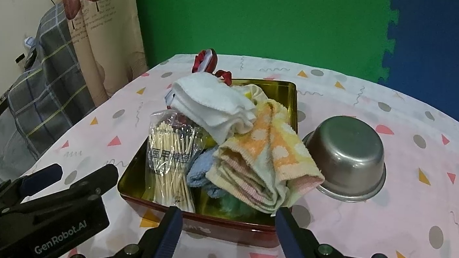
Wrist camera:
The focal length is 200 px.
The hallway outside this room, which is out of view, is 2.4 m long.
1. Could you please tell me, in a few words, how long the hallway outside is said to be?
2.4 m long
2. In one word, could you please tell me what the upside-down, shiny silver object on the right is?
Bowl
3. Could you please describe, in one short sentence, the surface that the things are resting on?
They are on a table with a pale cover printed with small colorful shapes.
4. With the gripper opened to 8 centimetres, will the white folded cloth at 212,109 fit between the fingers?
yes
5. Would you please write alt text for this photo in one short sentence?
A robot gripper faces a tray of folded cloths and a bag of thin sticks, with a metal bowl beside it.
